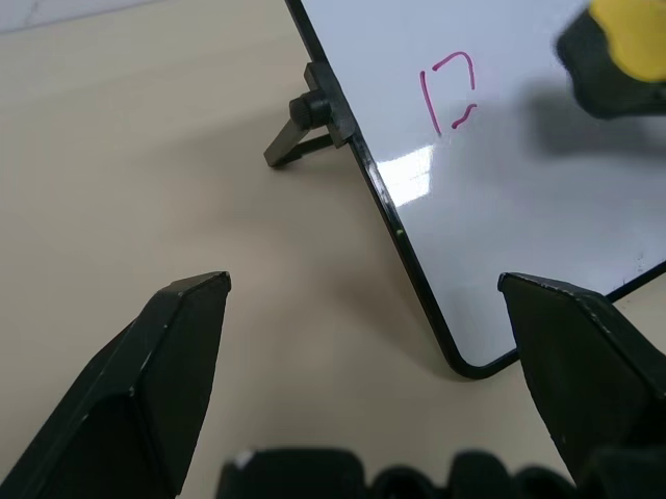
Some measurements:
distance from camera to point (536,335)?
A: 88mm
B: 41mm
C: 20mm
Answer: A: 88mm
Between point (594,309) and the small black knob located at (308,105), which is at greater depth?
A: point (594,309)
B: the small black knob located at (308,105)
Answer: B: the small black knob located at (308,105)
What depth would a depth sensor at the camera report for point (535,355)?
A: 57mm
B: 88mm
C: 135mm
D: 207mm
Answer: B: 88mm
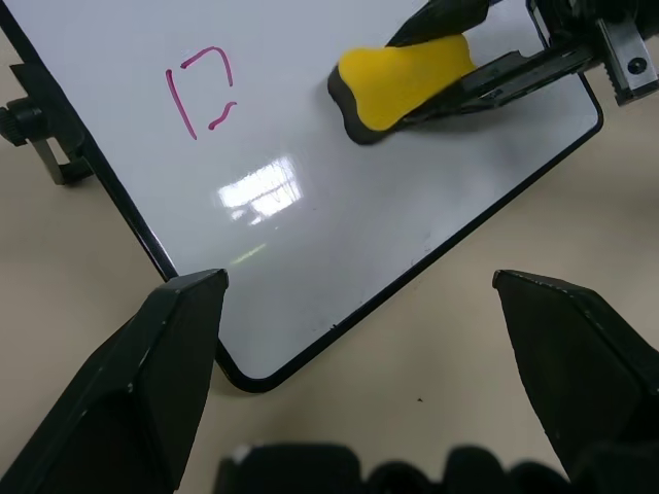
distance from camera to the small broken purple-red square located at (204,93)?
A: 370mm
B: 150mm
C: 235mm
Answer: B: 150mm
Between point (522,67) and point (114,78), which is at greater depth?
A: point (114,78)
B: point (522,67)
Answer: B: point (522,67)
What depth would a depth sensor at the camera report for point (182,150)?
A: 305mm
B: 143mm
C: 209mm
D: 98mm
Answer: B: 143mm
